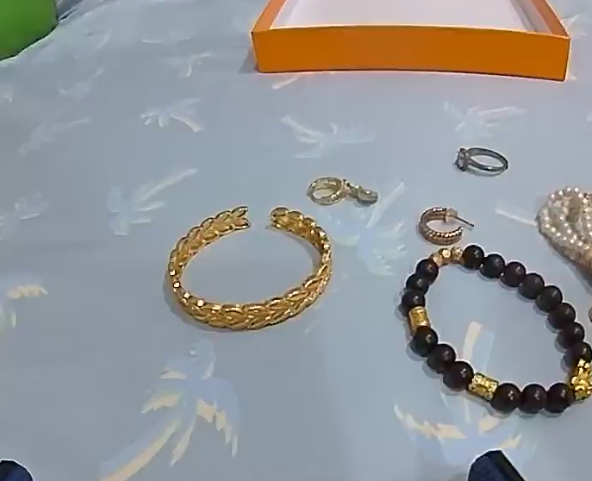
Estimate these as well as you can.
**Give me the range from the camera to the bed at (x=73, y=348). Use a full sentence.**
The z-distance from the camera to the bed at (x=73, y=348) is 17.3 cm.

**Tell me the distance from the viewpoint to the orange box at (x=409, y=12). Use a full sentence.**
The distance between the lens and the orange box at (x=409, y=12) is 40.7 cm.

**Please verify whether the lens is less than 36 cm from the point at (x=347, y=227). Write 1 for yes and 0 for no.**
1

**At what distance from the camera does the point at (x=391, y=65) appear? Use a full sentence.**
From the lens, the point at (x=391, y=65) is about 32.3 cm away.

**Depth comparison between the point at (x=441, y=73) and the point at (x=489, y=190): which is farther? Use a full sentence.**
Of the point at (x=441, y=73) and the point at (x=489, y=190), the more remote from the camera is the point at (x=441, y=73).

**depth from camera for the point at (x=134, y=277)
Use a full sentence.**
The point at (x=134, y=277) has a depth from the camera of 19.9 cm.

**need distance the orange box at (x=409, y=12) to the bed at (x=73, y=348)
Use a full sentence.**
The distance of the orange box at (x=409, y=12) from the bed at (x=73, y=348) is about 37.0 cm.

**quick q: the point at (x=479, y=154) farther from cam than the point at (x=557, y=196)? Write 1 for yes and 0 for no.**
1

